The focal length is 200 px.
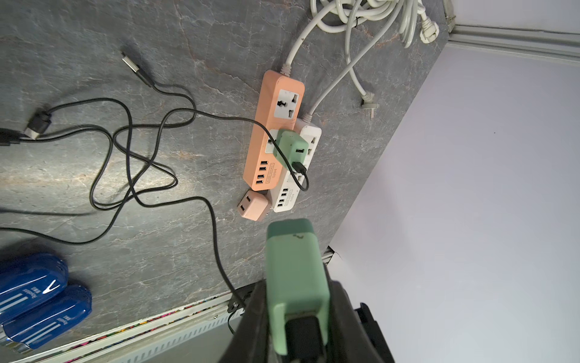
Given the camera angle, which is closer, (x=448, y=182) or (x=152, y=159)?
(x=152, y=159)

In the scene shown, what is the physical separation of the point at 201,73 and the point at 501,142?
65.3 centimetres

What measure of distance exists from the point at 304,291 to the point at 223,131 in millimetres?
239

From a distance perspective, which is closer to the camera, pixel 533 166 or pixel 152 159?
pixel 152 159

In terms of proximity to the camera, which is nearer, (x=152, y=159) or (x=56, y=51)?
(x=56, y=51)

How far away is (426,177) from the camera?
579 mm

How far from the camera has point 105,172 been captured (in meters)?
0.215

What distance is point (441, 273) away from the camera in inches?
21.86

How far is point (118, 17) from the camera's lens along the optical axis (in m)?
0.167

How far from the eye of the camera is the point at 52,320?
0.732 ft

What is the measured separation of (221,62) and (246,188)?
0.180 m

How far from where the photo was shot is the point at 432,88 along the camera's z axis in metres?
0.572

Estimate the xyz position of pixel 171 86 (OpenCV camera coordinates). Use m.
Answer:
(-0.126, -0.090, 0.213)

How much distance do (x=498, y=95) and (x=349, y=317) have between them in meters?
0.677

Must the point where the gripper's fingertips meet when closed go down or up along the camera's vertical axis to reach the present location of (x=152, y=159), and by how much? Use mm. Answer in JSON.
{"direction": "up", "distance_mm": 71}

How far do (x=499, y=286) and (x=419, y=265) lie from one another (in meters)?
0.163

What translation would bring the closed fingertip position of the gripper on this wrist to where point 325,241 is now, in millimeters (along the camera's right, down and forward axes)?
(107, 140, 572)

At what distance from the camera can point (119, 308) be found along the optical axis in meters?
0.310

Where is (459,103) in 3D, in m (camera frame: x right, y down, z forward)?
(0.437, -0.187, 0.535)

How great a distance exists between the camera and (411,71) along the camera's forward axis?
48.3cm

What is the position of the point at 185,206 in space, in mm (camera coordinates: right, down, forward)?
(-153, 36, 293)

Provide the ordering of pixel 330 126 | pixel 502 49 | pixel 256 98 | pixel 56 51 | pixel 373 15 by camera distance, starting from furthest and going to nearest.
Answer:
1. pixel 502 49
2. pixel 330 126
3. pixel 373 15
4. pixel 256 98
5. pixel 56 51

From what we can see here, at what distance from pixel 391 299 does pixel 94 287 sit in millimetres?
716

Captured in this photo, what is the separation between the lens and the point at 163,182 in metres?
0.256

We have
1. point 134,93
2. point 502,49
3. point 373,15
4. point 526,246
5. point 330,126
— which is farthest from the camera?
point 502,49

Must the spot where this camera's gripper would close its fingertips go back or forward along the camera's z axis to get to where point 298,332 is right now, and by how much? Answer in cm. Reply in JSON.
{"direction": "back", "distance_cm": 2.4}

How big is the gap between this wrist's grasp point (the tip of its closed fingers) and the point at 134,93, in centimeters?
22.4
